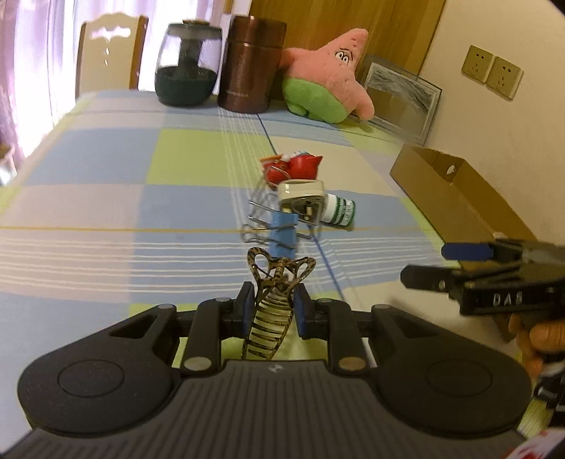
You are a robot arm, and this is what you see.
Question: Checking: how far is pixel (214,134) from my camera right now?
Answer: 38.4 centimeters

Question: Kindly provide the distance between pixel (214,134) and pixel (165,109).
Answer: 13.2 centimeters

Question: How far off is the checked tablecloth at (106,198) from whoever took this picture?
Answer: 23.7 centimeters

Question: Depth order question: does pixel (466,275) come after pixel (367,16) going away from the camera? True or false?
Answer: false

